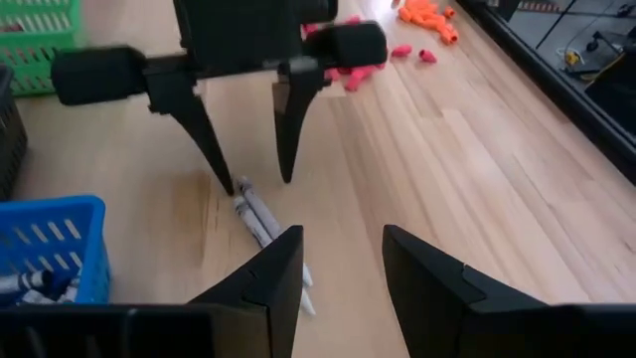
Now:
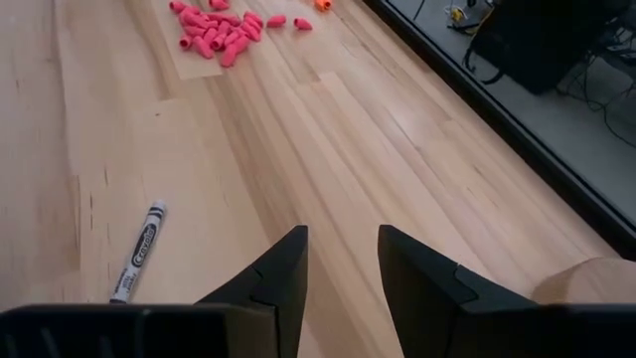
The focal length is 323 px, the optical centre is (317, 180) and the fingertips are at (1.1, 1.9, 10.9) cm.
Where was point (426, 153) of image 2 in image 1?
[561, 213]
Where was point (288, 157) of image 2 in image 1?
[405, 190]
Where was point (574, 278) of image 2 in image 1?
out of view
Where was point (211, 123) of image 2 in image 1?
[331, 144]
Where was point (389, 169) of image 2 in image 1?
[515, 223]
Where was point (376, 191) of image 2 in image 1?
[499, 245]
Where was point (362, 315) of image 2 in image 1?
out of view
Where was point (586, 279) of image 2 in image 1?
out of view
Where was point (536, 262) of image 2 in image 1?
out of view
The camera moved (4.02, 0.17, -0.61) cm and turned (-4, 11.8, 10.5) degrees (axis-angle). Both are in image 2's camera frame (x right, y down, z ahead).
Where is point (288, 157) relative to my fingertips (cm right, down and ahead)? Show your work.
In image 1: (405, 190)
Lens distortion: small
Corrected for the turn = (405, 190) rotated by (4, -11.8, -10.5) degrees = (335, 158)
Shift in x = 335 − 288 = 47 px
Pixels from centre = 335 − 317 = 18 px
Depth = (focal length × move right − pixels from centre × move ahead) ÷ shift = (323 × 4.02 − 18 × (-0.61)) ÷ 47 = (1298.46 − (-10.98)) ÷ 47 = 1309.44 ÷ 47 = 27.9 cm
Right of the camera = (x − centre x) × depth ÷ focal length = (288 − 317) × 27.9 ÷ 323 = -2.5 cm
Down from the camera = (y − centre y) × depth ÷ focal length = (157 − 180) × 27.9 ÷ 323 = -2.0 cm
Offset = (right, down, depth) − fingertips = (-2.5, -2.0, 27.9) − (1.1, 1.9, 10.9) = (-3.6, -3.9, 17.0) cm
Between the fingers? no
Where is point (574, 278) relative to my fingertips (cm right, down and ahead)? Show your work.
In image 1: out of view, so can't triangulate
Depth by eye ≈ 21.3 cm
Right of the camera ≈ 17.2 cm
Down from the camera ≈ 6.6 cm
Offset = (right, down, depth) − fingertips = (17.2, 6.6, 21.3) − (1.1, 1.9, 10.9) = (16.1, 4.7, 10.4) cm
Between the fingers? no
